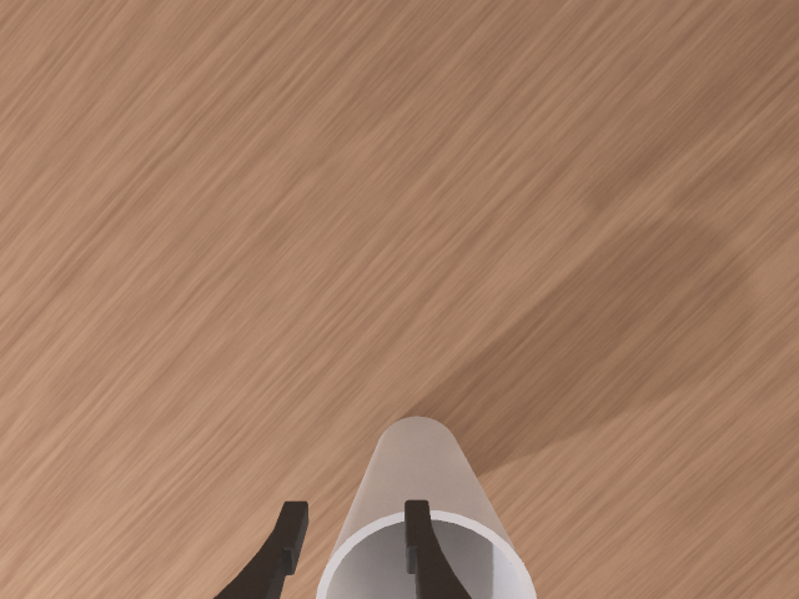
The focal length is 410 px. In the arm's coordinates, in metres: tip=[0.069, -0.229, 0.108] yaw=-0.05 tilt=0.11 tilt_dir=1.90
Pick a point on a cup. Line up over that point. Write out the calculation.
Cup: pixel (452, 497)
Spot straight below the gripper: (381, 394)
Error right in the picture ≈ 0.029 m
Error up in the picture ≈ -0.004 m
Picture right, in the arm's axes = (cos(yaw), sin(yaw)) = (cos(-0.05), sin(-0.05)) = (0.999, -0.050)
Picture up, in the arm's axes = (-sin(yaw), cos(yaw)) = (0.050, 0.999)
Move = error right · picture right + error up · picture up = 0.029 · (0.999, -0.050) + (-0.004) · (0.050, 0.999) = (0.029, -0.005) m
New position = tip + move = (0.069, -0.229) + (0.029, -0.005) = (0.098, -0.234) m
Length of the move = √(0.029² + (-0.005)²) = 0.029 m
Lined up to begin with (within 0.02 m)? 0.029 ≥ 0.02, so no
